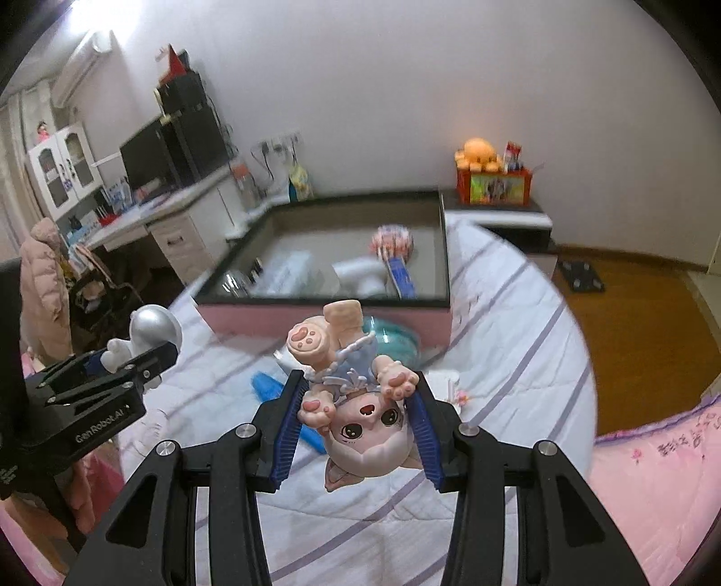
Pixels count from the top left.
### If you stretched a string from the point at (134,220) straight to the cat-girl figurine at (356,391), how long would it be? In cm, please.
approx. 152 centimeters

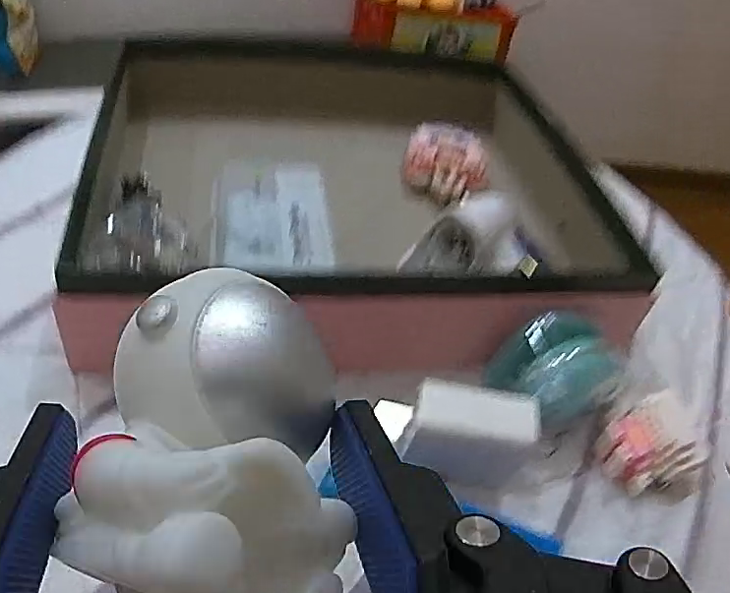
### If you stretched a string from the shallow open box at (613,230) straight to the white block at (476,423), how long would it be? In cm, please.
approx. 15 centimeters

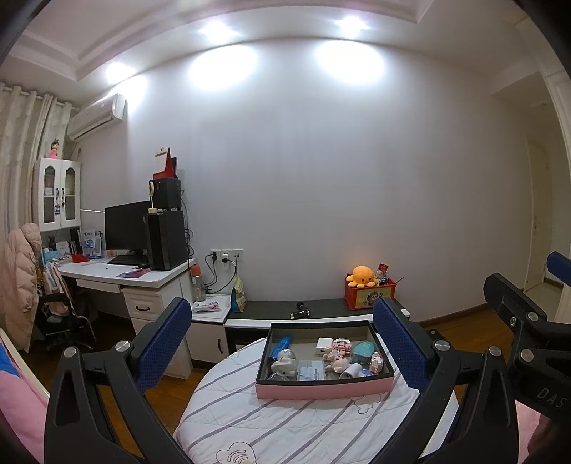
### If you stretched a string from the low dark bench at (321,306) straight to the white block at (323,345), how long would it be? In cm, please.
approx. 96 centimeters

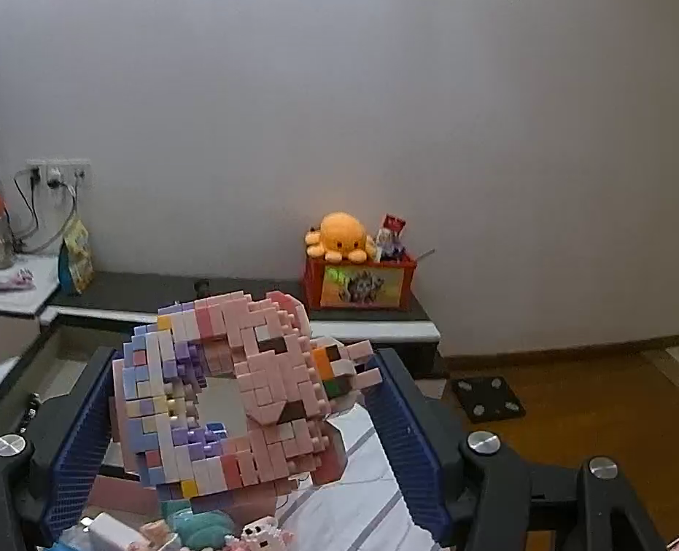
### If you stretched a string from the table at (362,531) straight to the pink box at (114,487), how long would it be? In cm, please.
approx. 21 centimeters

